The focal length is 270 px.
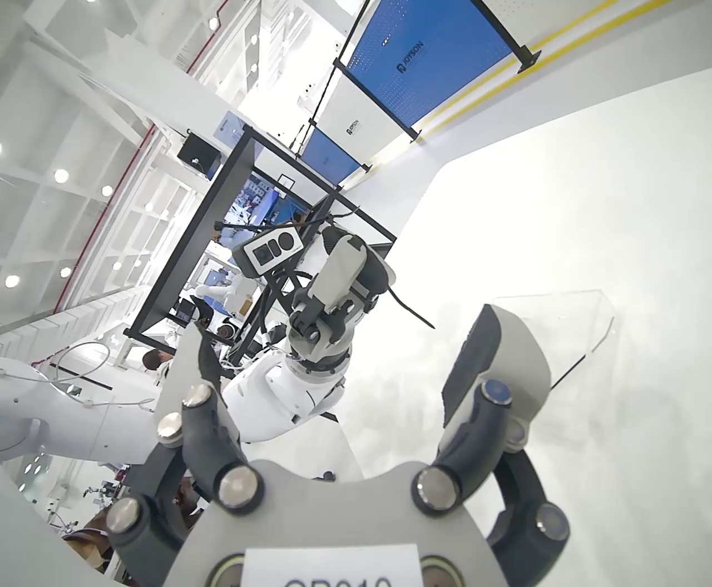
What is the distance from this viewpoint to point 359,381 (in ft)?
1.57

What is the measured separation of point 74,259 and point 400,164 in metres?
4.90

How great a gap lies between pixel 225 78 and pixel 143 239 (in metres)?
3.08

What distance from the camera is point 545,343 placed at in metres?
0.25

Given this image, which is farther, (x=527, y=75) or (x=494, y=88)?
(x=494, y=88)

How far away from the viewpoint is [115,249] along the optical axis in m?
4.46

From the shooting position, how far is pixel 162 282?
85.9cm

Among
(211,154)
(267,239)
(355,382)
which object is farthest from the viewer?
(211,154)

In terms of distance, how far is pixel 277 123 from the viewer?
4604 millimetres

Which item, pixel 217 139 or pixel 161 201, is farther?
pixel 161 201

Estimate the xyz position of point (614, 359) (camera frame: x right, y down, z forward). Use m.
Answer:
(0.212, 0.055, 0.200)

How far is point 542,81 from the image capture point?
147.2cm

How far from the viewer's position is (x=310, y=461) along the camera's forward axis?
4.255 ft

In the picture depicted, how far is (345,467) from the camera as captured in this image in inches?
43.57

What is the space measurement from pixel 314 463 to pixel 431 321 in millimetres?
1192

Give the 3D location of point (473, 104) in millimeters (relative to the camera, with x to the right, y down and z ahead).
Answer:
(1014, -1512, 2074)

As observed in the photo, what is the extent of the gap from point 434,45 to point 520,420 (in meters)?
2.67

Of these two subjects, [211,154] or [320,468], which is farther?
[211,154]

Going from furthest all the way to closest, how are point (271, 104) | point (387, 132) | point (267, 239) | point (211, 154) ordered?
point (271, 104) > point (211, 154) > point (387, 132) > point (267, 239)

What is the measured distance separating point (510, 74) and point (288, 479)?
8.797ft

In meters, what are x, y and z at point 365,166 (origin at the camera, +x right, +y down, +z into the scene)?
(0.224, -1.647, 3.543)

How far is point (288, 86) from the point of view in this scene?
435.5cm

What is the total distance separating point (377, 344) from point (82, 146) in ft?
14.69
